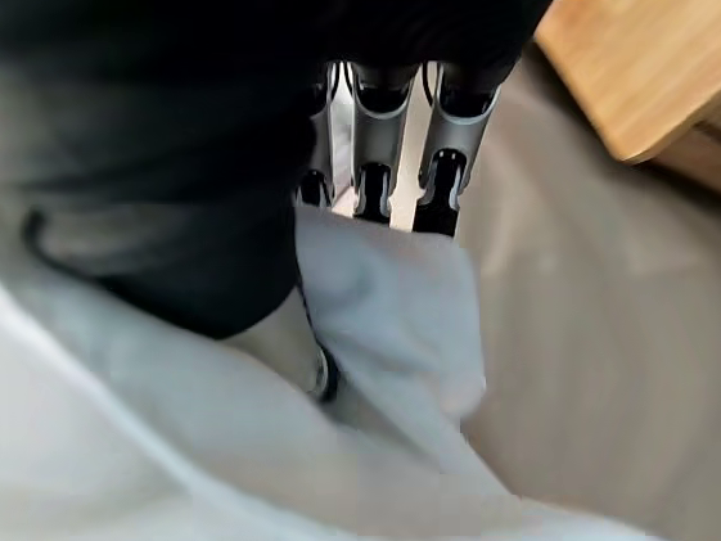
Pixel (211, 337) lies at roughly 81mm from the camera.
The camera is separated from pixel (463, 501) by 108mm.
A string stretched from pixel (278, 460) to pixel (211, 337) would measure 32mm.
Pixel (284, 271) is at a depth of 82mm.
